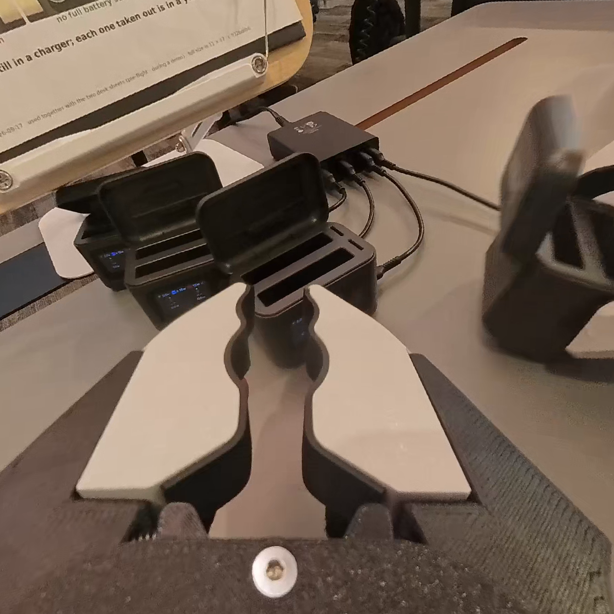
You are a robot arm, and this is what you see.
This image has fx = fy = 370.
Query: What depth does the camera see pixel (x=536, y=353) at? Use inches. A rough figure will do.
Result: It's roughly 7 in from the lens.
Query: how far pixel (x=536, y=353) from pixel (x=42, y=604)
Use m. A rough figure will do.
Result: About 0.21 m.
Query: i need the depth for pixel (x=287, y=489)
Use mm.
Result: 172 mm, roughly.
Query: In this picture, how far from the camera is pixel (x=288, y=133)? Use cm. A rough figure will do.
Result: Looks like 38 cm.
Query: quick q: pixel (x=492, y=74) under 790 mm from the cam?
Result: Yes.
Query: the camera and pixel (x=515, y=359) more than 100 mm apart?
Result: Yes.
